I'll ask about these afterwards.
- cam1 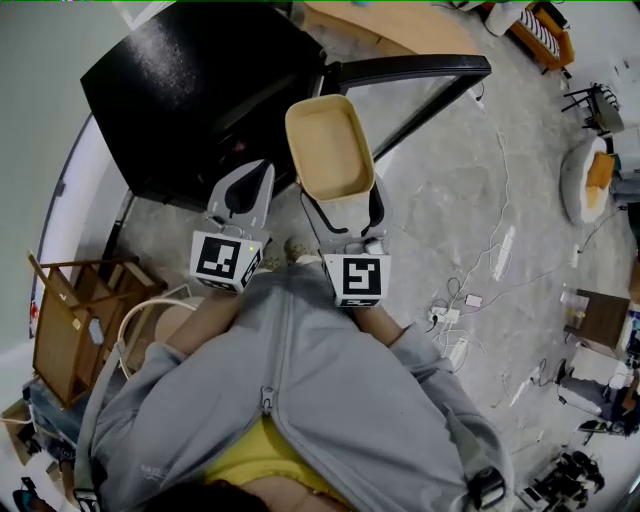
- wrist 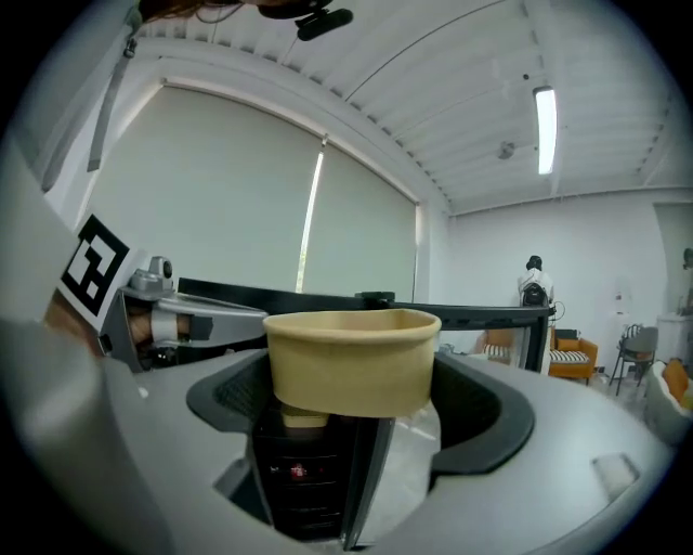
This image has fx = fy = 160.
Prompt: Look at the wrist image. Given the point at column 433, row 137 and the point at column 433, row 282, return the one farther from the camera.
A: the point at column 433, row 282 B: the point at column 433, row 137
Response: A

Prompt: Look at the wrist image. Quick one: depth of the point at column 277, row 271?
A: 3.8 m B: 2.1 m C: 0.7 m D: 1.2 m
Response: D

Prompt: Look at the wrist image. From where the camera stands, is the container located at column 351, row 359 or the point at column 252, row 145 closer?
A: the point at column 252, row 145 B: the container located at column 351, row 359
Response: B

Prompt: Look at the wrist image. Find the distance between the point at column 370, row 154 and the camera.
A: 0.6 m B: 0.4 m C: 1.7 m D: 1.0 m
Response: C

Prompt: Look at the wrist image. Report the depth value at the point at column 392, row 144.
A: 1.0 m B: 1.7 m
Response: B

